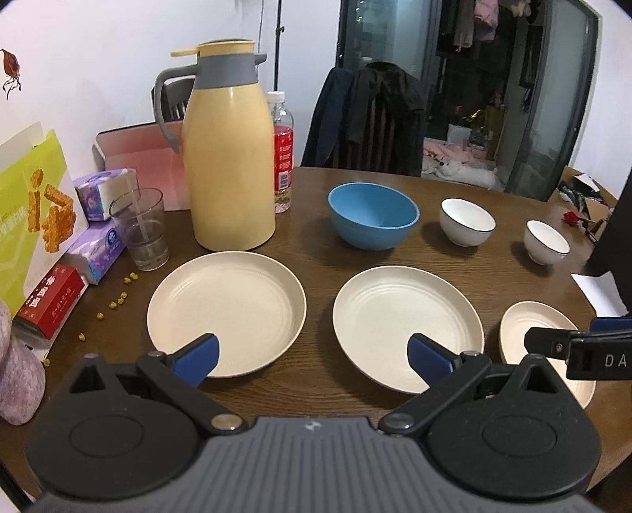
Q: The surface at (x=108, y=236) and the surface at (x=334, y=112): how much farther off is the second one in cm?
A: 79
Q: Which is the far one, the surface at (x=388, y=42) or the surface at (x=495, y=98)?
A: surface at (x=495, y=98)
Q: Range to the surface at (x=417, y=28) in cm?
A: 188
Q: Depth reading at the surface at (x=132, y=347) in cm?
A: 31
